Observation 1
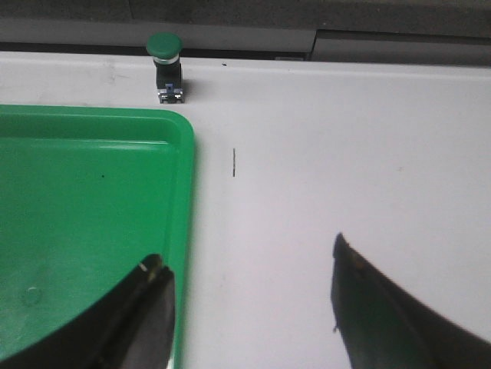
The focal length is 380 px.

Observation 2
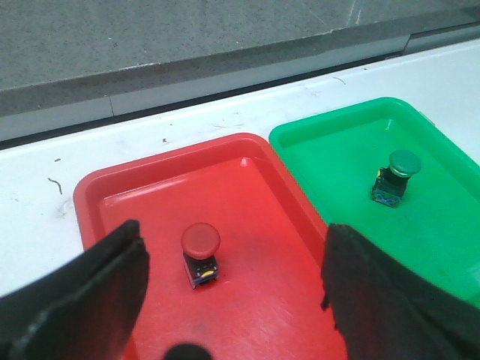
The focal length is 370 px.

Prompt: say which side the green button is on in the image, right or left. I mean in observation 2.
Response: right

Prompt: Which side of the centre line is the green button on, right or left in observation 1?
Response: left

